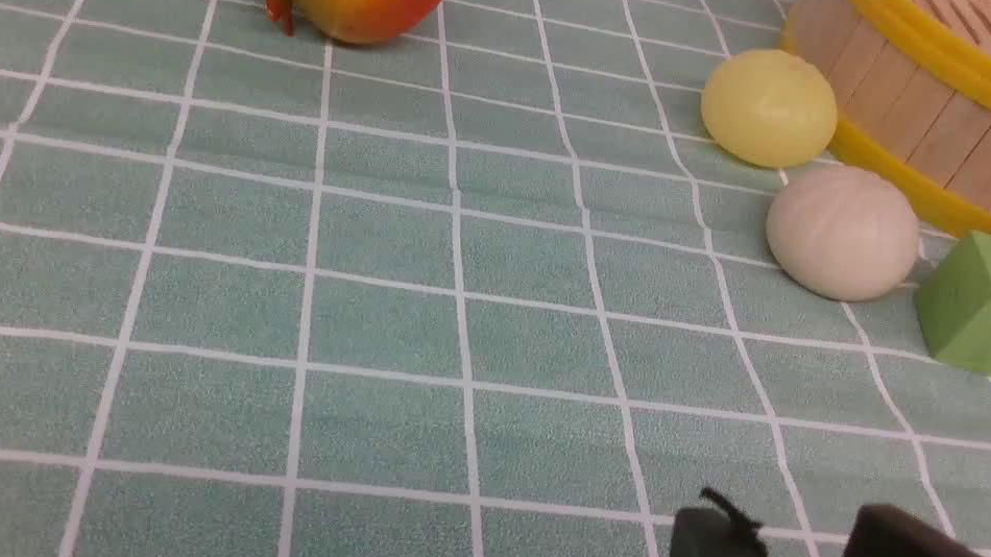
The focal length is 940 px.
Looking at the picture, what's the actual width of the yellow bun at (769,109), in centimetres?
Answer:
Close to 5.4 cm.
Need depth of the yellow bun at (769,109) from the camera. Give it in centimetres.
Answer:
Roughly 36.7 cm from the viewpoint.
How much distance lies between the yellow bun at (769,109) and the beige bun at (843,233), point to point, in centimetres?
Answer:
Approximately 7.1 cm.
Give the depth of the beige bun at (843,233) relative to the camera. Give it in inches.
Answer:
Depth: 12.6 in.
